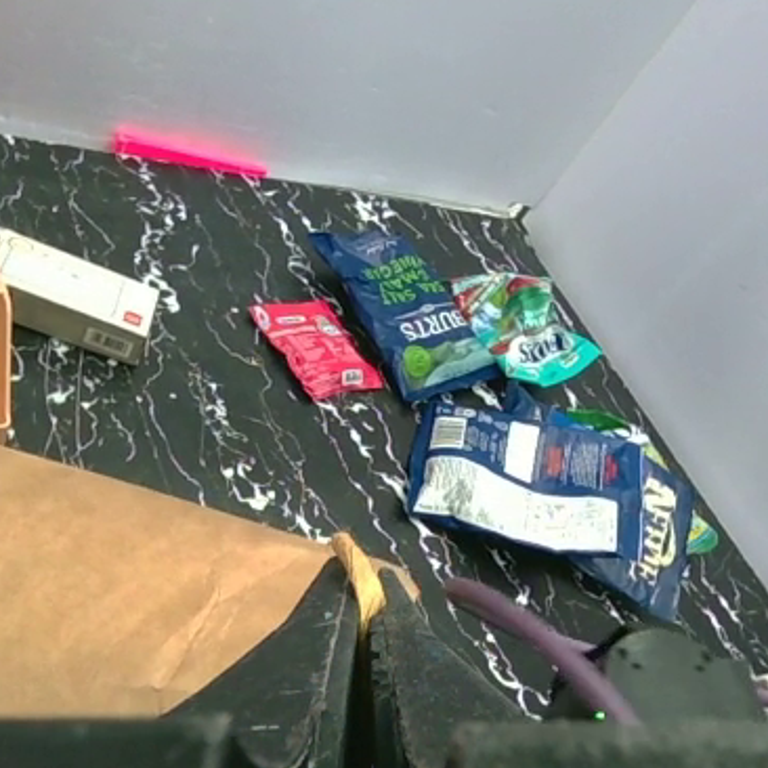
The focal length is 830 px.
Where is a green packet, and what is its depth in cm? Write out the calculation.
Location: (506, 309)
Edge pixels: (487, 274), (563, 380)
Apparent span = √((563 − 487)² + (380 − 274)²) = 130 px
True span ≈ 13.6 cm
Distance = focal length × true span / apparent span = 830 × 13.6 / 130 = 86.8 cm
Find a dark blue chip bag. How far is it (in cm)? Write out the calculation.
Location: (536, 483)
Edge pixels: (410, 458), (638, 504)
Apparent span = √((638 − 410)² + (504 − 458)²) = 233 px
True span ≈ 18.8 cm
Distance = focal length × true span / apparent span = 830 × 18.8 / 233 = 67.0 cm
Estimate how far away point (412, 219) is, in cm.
93.6
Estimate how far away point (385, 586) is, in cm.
12.9
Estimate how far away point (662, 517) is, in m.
0.740
